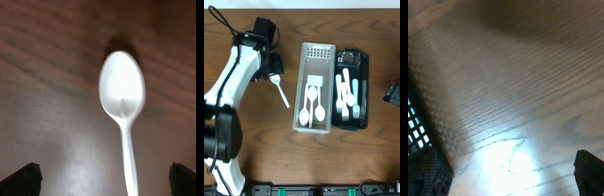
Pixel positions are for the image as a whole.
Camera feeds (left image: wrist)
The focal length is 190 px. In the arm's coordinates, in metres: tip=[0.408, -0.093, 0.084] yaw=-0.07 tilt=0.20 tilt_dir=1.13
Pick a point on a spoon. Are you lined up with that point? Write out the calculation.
Spoon: pixel (123, 112)
Where the gripper would land: (95, 117)
Gap right in the image ≈ 0.025 m
Gap up in the image ≈ 0.008 m
Image right, in the arm's axes = (cos(yaw), sin(yaw)) = (cos(-0.07), sin(-0.07)) = (0.998, -0.070)
Image up, in the arm's axes = (-sin(yaw), cos(yaw)) = (0.070, 0.998)
Move = gap right × image right + gap up × image up = 0.025 × (0.998, -0.070) + 0.008 × (0.070, 0.998) = (0.026, 0.006) m
New position = tip + move = (0.408, -0.093) + (0.026, 0.006) = (0.434, -0.087) m
Distance to move = √(0.026² + 0.006²) = 0.027 m
Lined up (within 0.02 m)? 0.027 ≥ 0.02, so no
